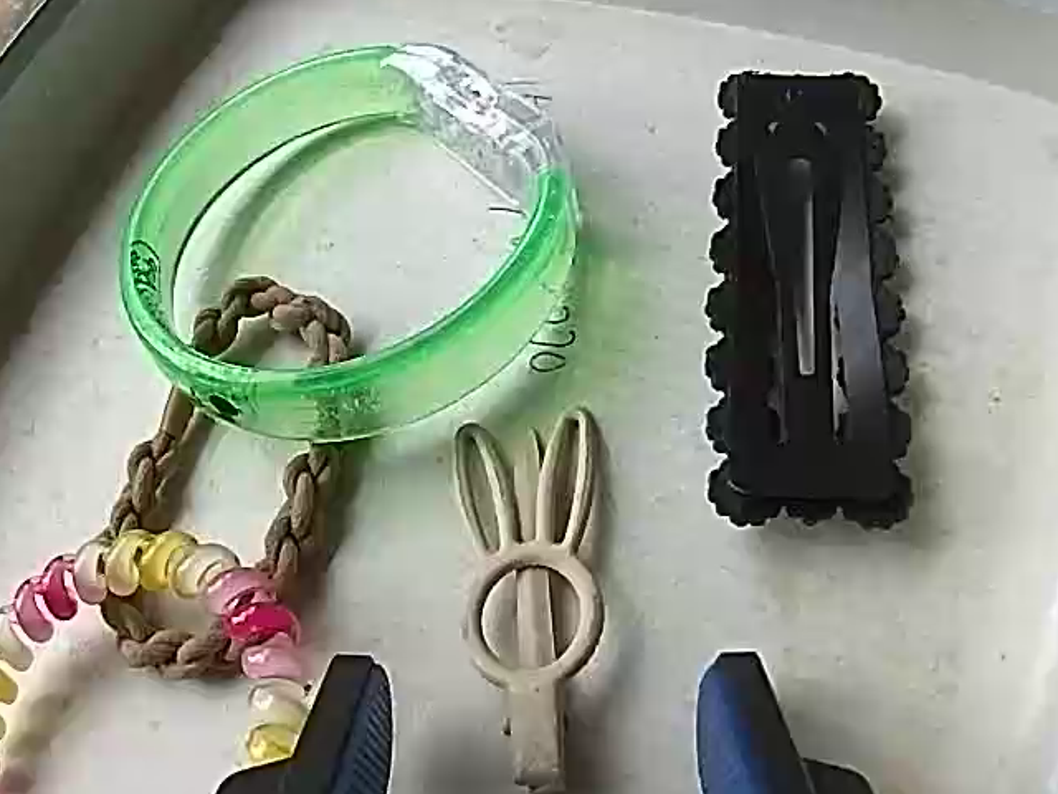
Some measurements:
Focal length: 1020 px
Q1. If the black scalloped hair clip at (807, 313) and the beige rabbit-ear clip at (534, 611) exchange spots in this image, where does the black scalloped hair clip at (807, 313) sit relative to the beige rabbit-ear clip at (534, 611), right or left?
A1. left

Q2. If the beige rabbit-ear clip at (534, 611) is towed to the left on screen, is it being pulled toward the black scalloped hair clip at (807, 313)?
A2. no

